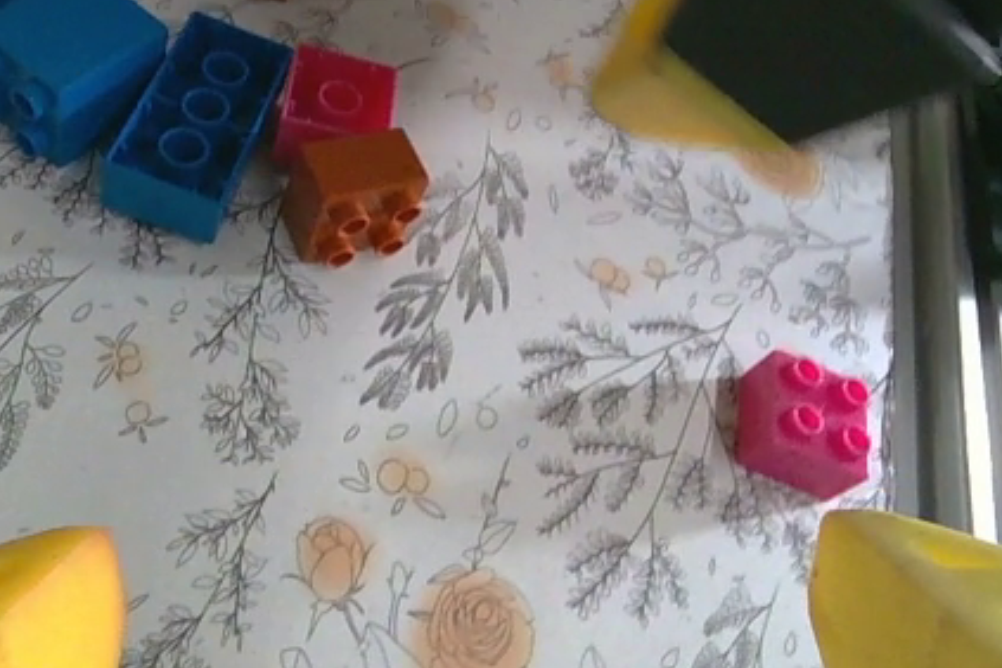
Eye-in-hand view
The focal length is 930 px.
Input: In the camera image, the blue lego near (174, 167) is absent from which side of the pink brick near (801, 415): right or left?
Output: Right.
Input: For a person facing the camera, which one is on their left, the pink brick near (801, 415) or the blue lego near (174, 167)?
Output: The pink brick.
